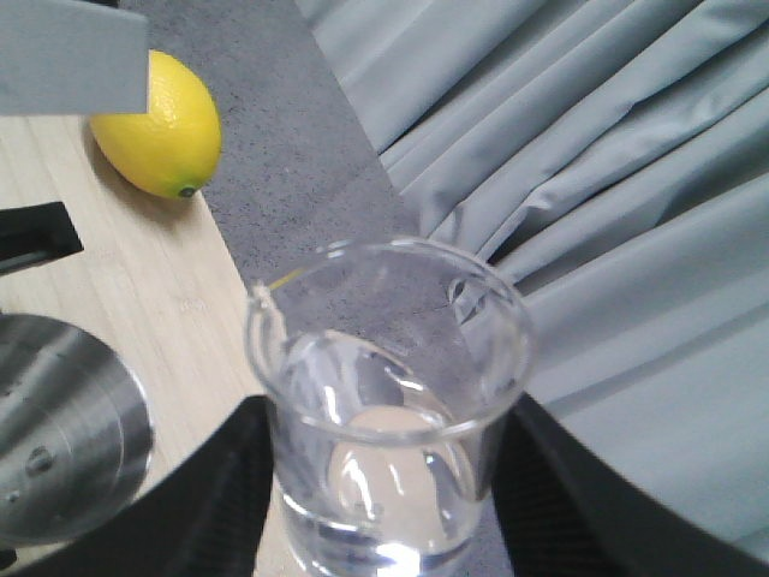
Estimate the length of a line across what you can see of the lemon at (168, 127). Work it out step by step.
Real span ≈ 6.4 cm
Opposite edges: (125, 176), (205, 87)
Apparent span = √((205 − 125)² + (176 − 87)²) = 120 px
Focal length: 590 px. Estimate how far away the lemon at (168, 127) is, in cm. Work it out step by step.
Distance = focal length × real span / apparent span = 590 × 6.4 / 120 = 31.5 cm
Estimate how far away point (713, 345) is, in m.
0.570
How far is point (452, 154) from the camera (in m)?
0.639
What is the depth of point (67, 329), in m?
0.135
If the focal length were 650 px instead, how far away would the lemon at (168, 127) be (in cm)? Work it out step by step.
Distance = focal length × real span / apparent span = 650 × 6.4 / 120 = 34.7 cm
